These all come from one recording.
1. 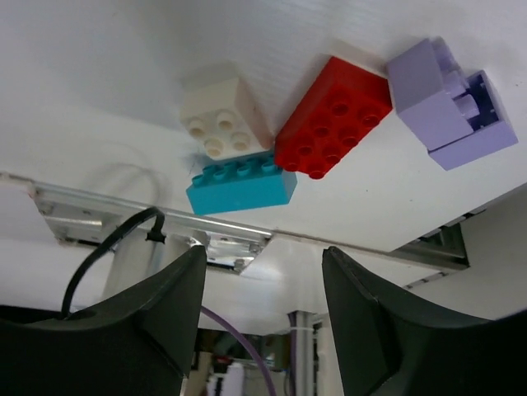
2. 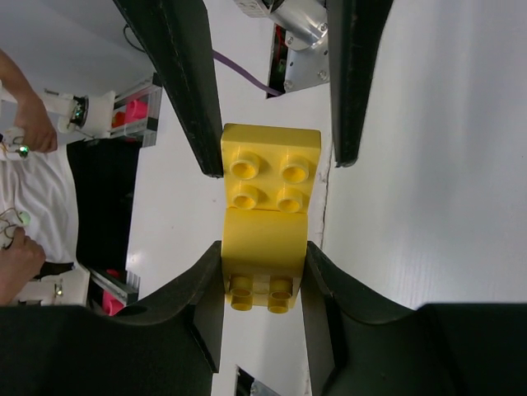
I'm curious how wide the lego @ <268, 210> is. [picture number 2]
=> About 3 cm
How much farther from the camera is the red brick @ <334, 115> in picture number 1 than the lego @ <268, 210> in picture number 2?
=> 2 cm
